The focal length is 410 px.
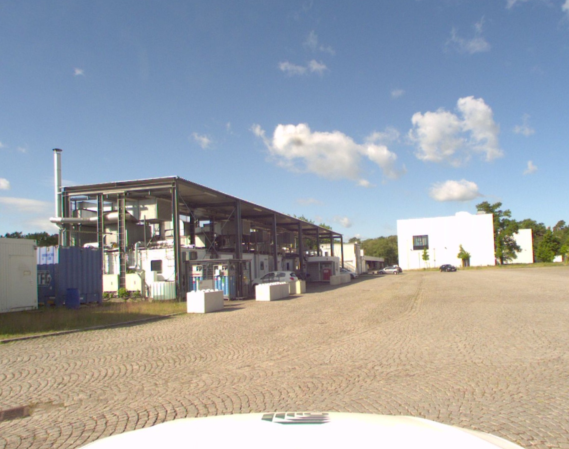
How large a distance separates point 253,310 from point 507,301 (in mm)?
9840

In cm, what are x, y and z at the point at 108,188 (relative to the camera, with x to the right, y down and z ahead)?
(-1048, -206, 2478)

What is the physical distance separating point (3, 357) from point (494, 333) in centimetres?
1014

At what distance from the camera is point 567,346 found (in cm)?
667

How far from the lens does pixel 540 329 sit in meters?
8.47

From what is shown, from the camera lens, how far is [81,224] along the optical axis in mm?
25920

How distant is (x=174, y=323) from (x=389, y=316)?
22.7ft

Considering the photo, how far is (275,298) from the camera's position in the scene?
71.2 ft

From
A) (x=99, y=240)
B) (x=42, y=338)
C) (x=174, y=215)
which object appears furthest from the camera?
(x=99, y=240)

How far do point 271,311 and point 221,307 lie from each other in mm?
2302

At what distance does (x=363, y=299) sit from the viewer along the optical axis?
69.1 ft

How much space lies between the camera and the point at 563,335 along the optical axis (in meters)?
7.70

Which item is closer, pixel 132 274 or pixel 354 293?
pixel 132 274

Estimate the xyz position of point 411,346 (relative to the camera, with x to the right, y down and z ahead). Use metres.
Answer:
(2.41, 2.30, 7.57)

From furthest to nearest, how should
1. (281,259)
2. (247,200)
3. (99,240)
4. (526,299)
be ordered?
(281,259) > (247,200) > (99,240) > (526,299)

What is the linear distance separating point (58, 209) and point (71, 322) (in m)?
15.9

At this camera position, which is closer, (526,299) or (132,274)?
(526,299)

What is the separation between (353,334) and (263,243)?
31.0 metres

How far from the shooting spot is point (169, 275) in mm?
23492

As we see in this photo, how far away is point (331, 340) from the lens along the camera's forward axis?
9029mm

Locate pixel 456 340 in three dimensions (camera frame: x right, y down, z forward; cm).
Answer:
(335, 224, 780)

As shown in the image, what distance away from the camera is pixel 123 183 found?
24901 millimetres

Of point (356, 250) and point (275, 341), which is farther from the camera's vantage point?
point (356, 250)
